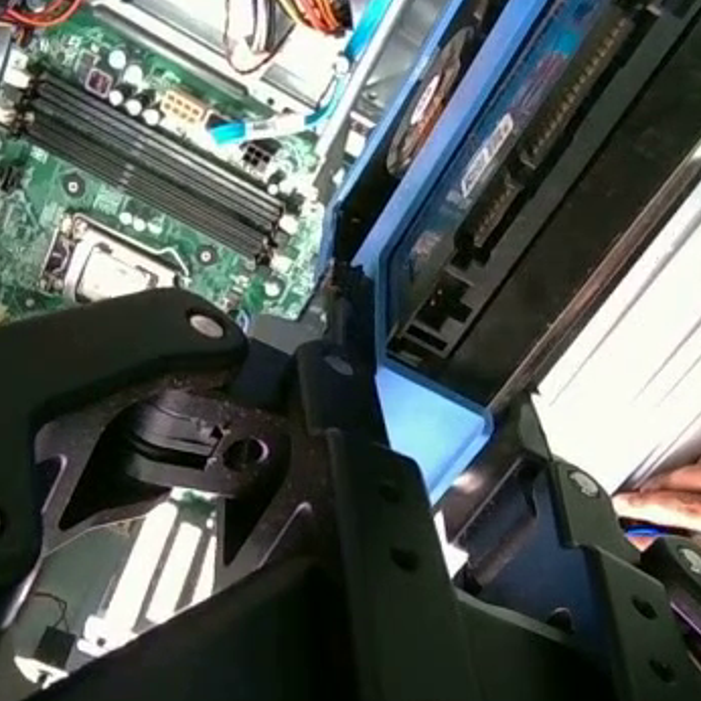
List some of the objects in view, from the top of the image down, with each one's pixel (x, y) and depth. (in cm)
1. black RAM slot: [187, 165], 39.9 cm
2. black RAM slot: [197, 213], 41.1 cm

